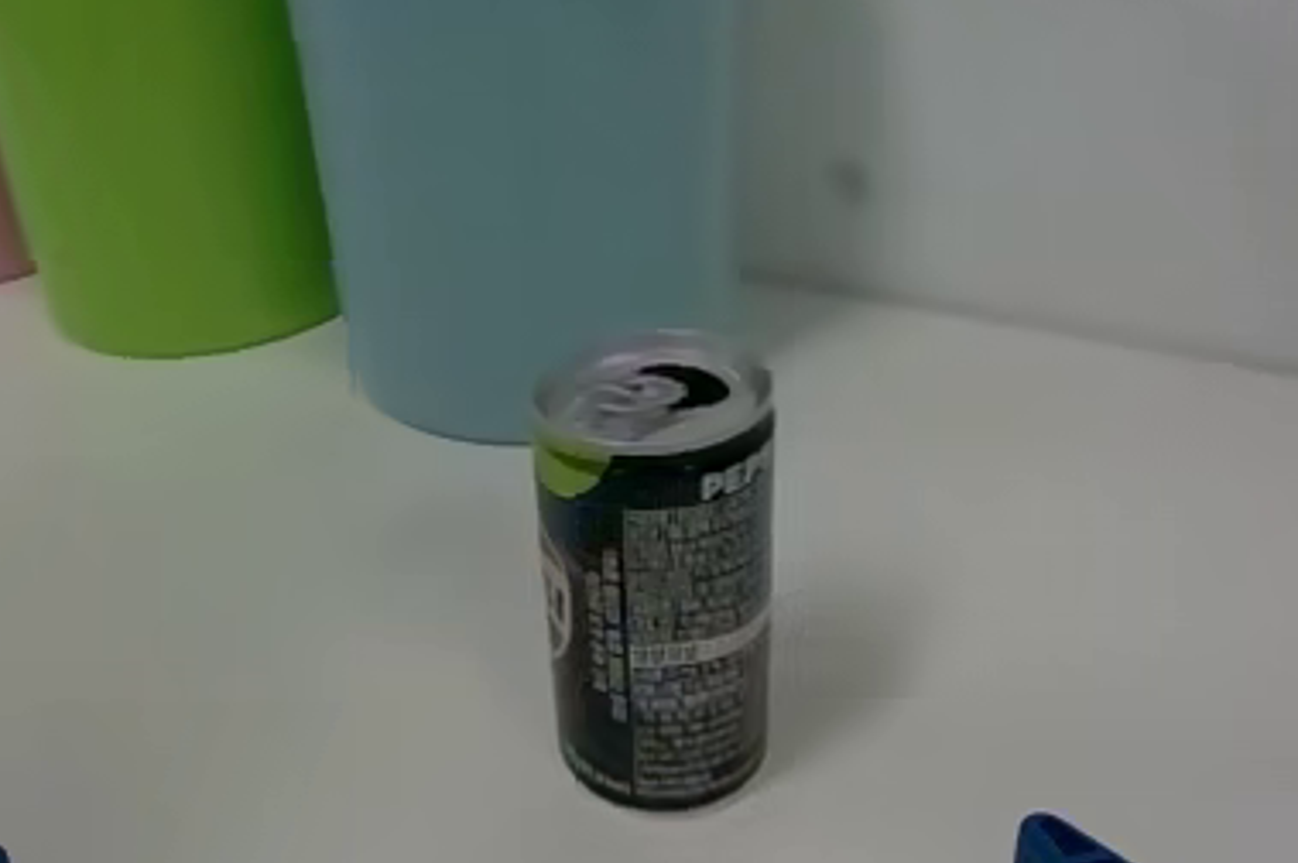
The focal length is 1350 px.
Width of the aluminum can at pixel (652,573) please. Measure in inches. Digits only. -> 2.0
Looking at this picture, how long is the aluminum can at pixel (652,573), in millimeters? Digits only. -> 110
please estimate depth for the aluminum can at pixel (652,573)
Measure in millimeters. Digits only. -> 281
